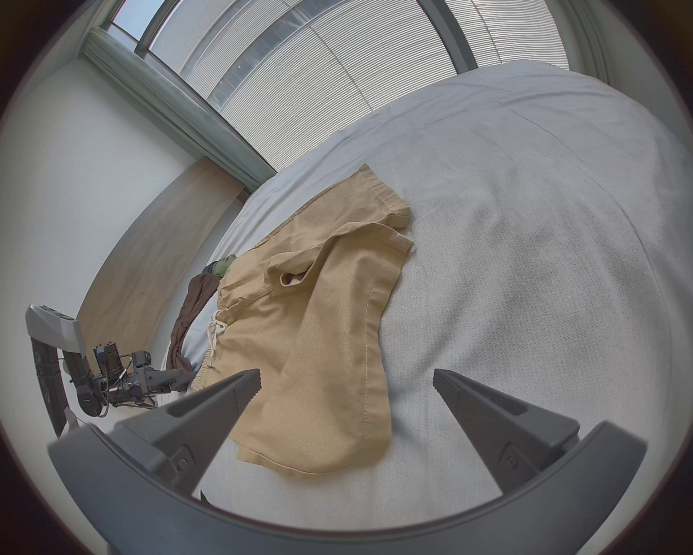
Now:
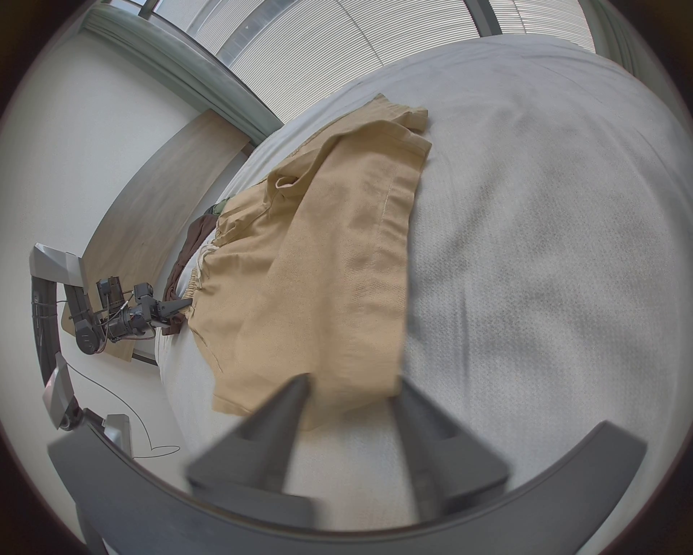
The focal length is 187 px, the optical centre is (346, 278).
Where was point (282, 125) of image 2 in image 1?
[274, 173]
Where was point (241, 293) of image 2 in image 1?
hidden
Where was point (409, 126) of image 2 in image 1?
[394, 225]
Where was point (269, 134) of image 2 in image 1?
[262, 182]
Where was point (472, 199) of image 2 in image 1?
[441, 323]
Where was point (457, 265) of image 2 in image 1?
[425, 383]
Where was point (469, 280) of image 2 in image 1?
[432, 396]
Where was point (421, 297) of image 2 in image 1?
[398, 405]
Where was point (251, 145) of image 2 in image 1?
[245, 191]
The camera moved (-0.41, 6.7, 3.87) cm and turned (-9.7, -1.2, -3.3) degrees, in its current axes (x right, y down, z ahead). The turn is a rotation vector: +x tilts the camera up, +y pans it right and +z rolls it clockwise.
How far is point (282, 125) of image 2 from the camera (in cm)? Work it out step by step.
In image 1: (274, 173)
Lens distortion: too large to triangulate
Depth by eye ≈ 98.3 cm
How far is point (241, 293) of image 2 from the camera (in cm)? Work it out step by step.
In image 1: hidden, so can't triangulate
Depth by eye ≈ 18.3 cm
